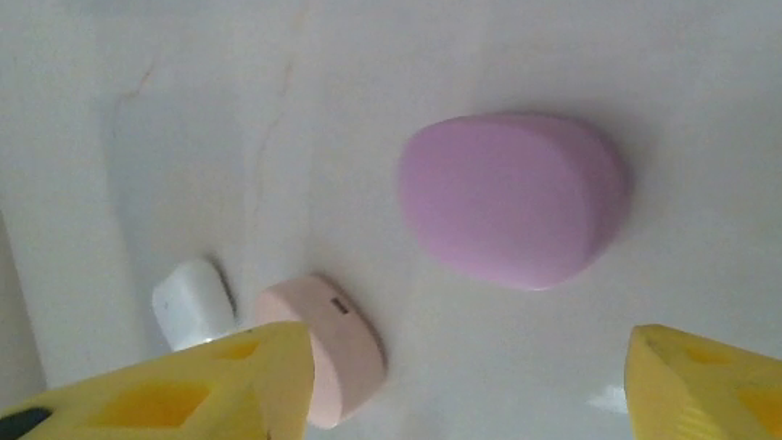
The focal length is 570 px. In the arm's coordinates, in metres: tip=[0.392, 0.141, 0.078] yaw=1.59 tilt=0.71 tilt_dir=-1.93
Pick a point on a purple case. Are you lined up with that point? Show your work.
Purple case: pixel (515, 196)
Spot straight below the gripper: (584, 270)
Error right in the image ≈ -0.017 m
Error up in the image ≈ 0.013 m
Image right, in the arm's axes = (cos(yaw), sin(yaw)) = (cos(1.59), sin(1.59)) = (-0.019, 1.000)
Image up, in the arm's axes = (-sin(yaw), cos(yaw)) = (-1.000, -0.019)
Move = error right × image right + error up × image up = -0.017 × (-0.019, 1.000) + 0.013 × (-1.000, -0.019) = (-0.013, -0.017) m
Target = tip + move = (0.392, 0.141) + (-0.013, -0.017) = (0.379, 0.124) m
Length of the move = √((-0.013)² + (-0.017)²) = 0.021 m
Lined up (within 0.02 m)? 0.021 ≥ 0.02, so no
